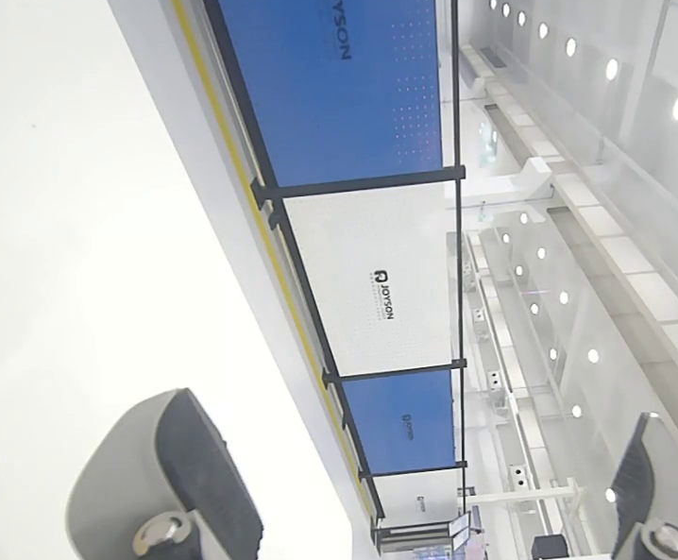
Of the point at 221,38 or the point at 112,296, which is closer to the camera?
the point at 112,296

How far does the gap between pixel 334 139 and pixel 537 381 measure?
4.154m

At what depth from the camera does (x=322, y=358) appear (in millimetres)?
2227

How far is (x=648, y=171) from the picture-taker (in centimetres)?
418.8

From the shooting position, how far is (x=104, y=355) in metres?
0.283

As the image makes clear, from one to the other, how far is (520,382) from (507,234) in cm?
203.3

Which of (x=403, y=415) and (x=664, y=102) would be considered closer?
(x=403, y=415)

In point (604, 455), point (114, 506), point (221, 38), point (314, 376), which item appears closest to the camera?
point (114, 506)

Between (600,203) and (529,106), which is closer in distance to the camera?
(600,203)

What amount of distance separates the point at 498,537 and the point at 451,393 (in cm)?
240.3

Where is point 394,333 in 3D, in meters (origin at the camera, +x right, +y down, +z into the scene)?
(0.293, 0.285, 2.094)

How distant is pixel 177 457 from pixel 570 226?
568.7cm

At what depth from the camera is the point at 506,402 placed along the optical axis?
14.508ft

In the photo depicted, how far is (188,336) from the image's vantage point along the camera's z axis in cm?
37.7

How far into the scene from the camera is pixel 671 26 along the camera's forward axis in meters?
3.757

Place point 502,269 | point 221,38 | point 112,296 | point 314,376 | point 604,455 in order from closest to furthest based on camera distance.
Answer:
point 112,296
point 221,38
point 314,376
point 604,455
point 502,269

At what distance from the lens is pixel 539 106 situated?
5.985 metres

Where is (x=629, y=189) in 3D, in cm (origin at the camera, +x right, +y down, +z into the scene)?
(320.9, -98.5, 441.8)

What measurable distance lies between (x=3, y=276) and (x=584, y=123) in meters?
6.189

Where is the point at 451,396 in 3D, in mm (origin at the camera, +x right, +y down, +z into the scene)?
(629, 644, 2158)

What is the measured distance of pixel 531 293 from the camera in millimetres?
5125

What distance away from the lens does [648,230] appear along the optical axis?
4182mm

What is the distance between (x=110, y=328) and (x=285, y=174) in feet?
5.052
